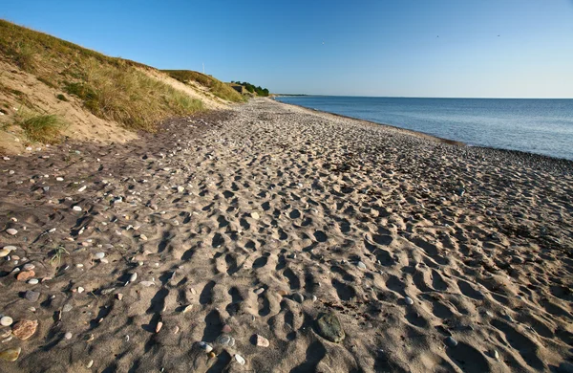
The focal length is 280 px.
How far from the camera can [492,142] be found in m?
22.2

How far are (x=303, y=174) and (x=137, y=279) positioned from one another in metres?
5.68

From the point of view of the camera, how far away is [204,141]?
11.6m

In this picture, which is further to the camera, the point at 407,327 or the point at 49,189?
the point at 49,189

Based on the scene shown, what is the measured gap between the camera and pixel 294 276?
397 cm

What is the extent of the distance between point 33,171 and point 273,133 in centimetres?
1085

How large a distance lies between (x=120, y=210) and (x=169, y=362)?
338 cm

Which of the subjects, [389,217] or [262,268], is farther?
[389,217]

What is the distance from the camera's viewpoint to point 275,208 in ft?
19.9

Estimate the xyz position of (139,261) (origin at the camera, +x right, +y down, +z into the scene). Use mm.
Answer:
(-2014, 1030, 3891)

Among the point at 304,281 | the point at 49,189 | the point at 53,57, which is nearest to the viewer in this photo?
the point at 304,281

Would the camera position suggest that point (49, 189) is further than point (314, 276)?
Yes

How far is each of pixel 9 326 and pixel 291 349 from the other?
8.55ft

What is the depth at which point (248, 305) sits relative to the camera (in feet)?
11.0

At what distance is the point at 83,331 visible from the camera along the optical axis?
2.72m

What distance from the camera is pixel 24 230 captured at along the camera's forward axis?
3.91 meters

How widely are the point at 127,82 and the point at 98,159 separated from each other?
741cm

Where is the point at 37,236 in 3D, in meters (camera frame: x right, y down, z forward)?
(-3.40, 0.69, 3.87)

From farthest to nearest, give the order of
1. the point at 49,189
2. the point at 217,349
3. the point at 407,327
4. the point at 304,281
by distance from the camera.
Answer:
1. the point at 49,189
2. the point at 304,281
3. the point at 407,327
4. the point at 217,349

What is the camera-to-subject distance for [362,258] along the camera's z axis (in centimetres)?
452

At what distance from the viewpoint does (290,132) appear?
16031mm

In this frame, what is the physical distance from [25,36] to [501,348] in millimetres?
19167

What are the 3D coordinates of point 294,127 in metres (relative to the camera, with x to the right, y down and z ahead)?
(0.53, -3.81, 18.39)
